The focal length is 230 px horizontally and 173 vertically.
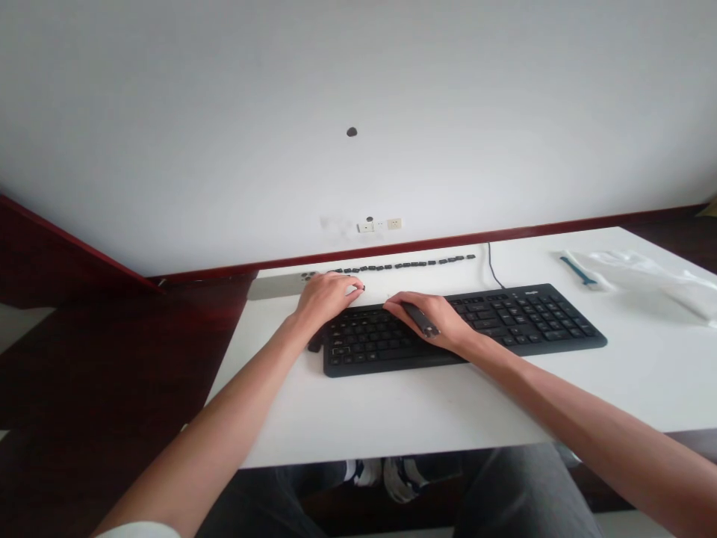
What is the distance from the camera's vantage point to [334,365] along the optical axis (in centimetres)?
36.8

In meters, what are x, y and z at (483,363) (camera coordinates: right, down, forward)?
(0.158, 0.158, 0.290)

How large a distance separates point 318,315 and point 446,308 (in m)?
0.197

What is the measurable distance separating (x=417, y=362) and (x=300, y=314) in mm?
203

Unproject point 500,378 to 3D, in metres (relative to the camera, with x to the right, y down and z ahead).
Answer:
(0.177, 0.180, 0.283)

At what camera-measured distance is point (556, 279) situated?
0.442 meters

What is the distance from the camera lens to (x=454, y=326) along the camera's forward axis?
0.320 m

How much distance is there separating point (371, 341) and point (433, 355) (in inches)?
3.89

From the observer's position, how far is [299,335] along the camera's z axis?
0.348 m

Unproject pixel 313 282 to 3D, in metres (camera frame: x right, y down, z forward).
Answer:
(-0.080, 0.032, 0.412)

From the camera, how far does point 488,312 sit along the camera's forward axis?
0.389 metres

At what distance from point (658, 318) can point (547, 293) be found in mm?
175

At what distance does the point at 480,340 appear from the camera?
1.014ft

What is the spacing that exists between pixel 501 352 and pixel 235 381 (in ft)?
1.130

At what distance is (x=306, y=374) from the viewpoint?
0.362 m

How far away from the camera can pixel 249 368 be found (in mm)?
317

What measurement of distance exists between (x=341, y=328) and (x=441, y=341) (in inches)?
6.81

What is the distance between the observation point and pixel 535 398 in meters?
0.260
